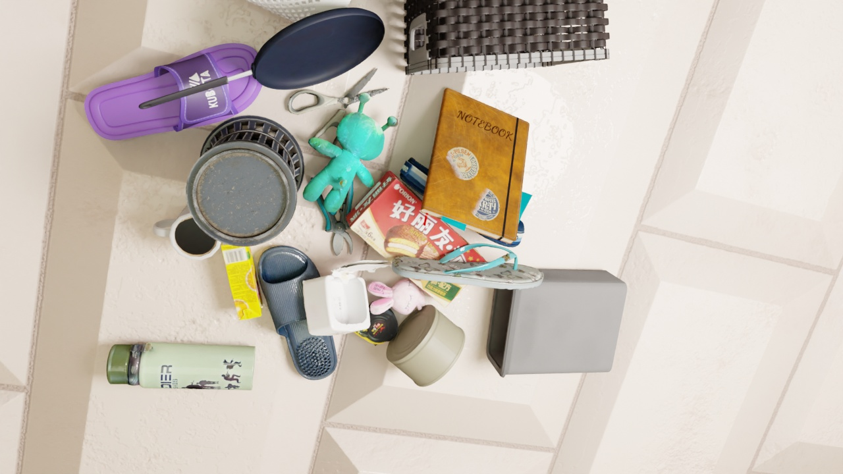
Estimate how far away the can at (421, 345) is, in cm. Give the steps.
Opposite edges: (447, 318), (403, 373)
Real size ~ 12.4 cm
Size in pixels = sqrt((447 - 403)**2 + (373 - 318)**2) = 70 px
Focal length ~ 600 px
Distance = focal length * real size / size in pixels = 600 * 12.4 / 70 = 106.3 cm
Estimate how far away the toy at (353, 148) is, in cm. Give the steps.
Opposite edges: (303, 198), (395, 117)
Real size ~ 19.5 cm
Size in pixels = sqrt((395 - 303)**2 + (198 - 117)**2) = 123 px
Distance = focal length * real size / size in pixels = 600 * 19.5 / 123 = 95.1 cm
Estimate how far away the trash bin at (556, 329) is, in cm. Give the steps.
Opposite edges: (490, 320), (621, 320)
Real size ~ 24.5 cm
Size in pixels = 621 - 490 = 131 px
Distance = focal length * real size / size in pixels = 600 * 24.5 / 131 = 112.2 cm
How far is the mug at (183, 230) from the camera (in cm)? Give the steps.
Opposite edges: (169, 219), (206, 258)
Real size ~ 8.5 cm
Size in pixels = sqrt((206 - 169)**2 + (258 - 219)**2) = 54 px
Distance = focal length * real size / size in pixels = 600 * 8.5 / 54 = 94.4 cm
